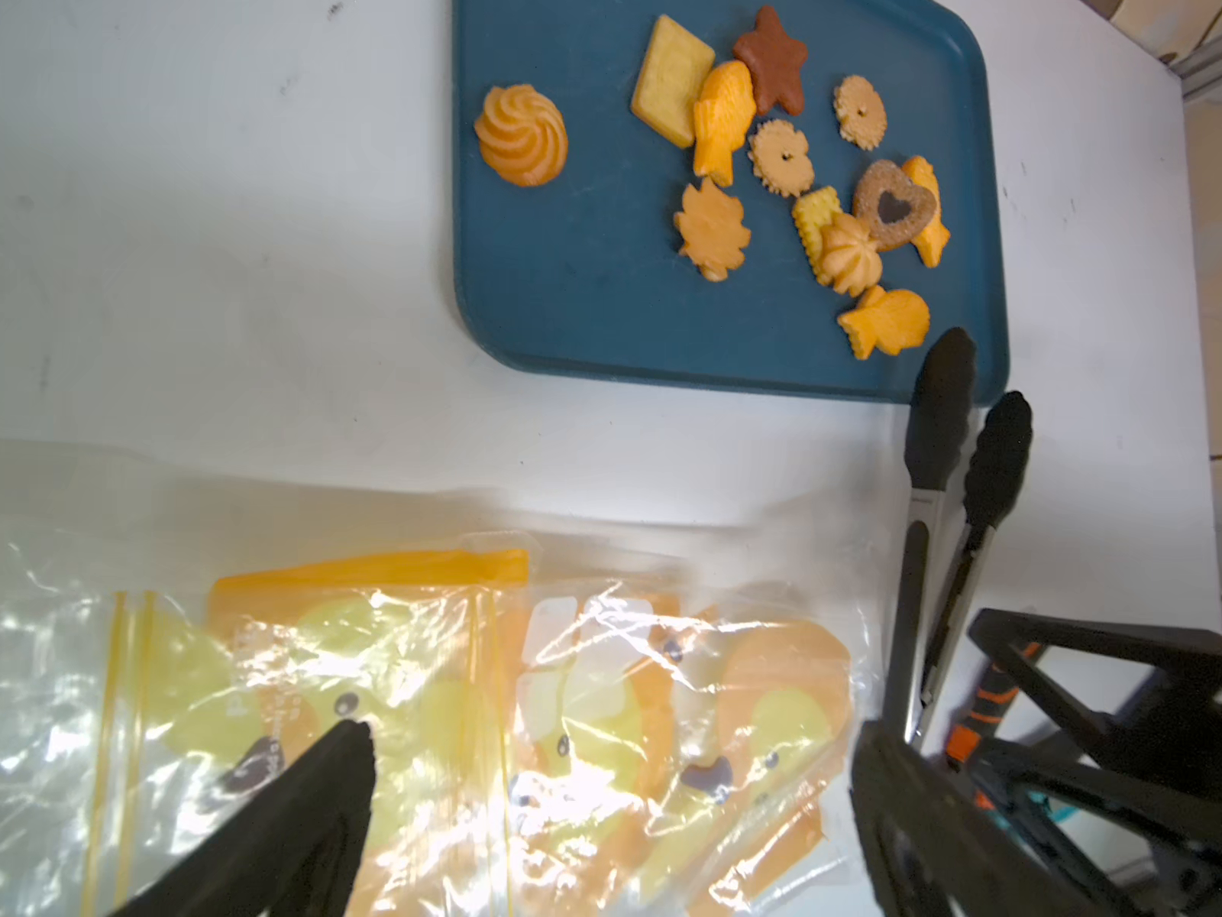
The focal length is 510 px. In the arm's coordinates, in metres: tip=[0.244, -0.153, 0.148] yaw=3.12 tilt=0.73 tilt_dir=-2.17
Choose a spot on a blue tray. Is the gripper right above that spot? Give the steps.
Blue tray: at (582, 297)
Where the gripper would land: (490, 638)
Offset right in the image ≈ 0.044 m
Offset up in the image ≈ 0.137 m
Image right, in the arm's axes = (cos(yaw), sin(yaw)) = (cos(3.12), sin(3.12)) = (-1.000, 0.022)
Image up, in the arm's axes = (-sin(yaw), cos(yaw)) = (-0.022, -1.000)
Move = offset right * image right + offset up * image up = 0.044 * (-1.000, 0.022) + 0.137 * (-0.022, -1.000) = (-0.047, -0.136) m
Goal = tip + move = (0.244, -0.153) + (-0.047, -0.136) = (0.197, -0.289) m
Length of the move = sqrt((-0.047)^2 + (-0.136)^2) = 0.144 m
Lined up (within 0.02 m)? 0.144 >= 0.02, so no
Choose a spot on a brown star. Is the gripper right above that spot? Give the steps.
Brown star: at (765, 49)
Where the gripper would land: (490, 638)
Offset right in the image ≈ 0.138 m
Offset up in the image ≈ 0.275 m
Image right, in the arm's axes = (cos(yaw), sin(yaw)) = (cos(3.12), sin(3.12)) = (-1.000, 0.022)
Image up, in the arm's axes = (-sin(yaw), cos(yaw)) = (-0.022, -1.000)
Move = offset right * image right + offset up * image up = 0.138 * (-1.000, 0.022) + 0.275 * (-0.022, -1.000) = (-0.144, -0.272) m
Goal = tip + move = (0.244, -0.153) + (-0.144, -0.272) = (0.100, -0.425) m
Length of the move = sqrt((-0.144)^2 + (-0.272)^2) = 0.308 m
Lined up (within 0.02 m)? 0.308 >= 0.02, so no
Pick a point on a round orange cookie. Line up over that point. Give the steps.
Round orange cookie: at (521, 122)
Where the gripper would land: (490, 638)
Offset right in the image ≈ 0.009 m
Offset up in the image ≈ 0.198 m
Image right, in the arm's axes = (cos(yaw), sin(yaw)) = (cos(3.12), sin(3.12)) = (-1.000, 0.022)
Image up, in the arm's axes = (-sin(yaw), cos(yaw)) = (-0.022, -1.000)
Move = offset right * image right + offset up * image up = 0.009 * (-1.000, 0.022) + 0.198 * (-0.022, -1.000) = (-0.013, -0.198) m
Goal = tip + move = (0.244, -0.153) + (-0.013, -0.198) = (0.231, -0.351) m
Length of the move = sqrt((-0.013)^2 + (-0.198)^2) = 0.198 m
Lined up to begin with (within 0.02 m)? 0.198 >= 0.02, so no
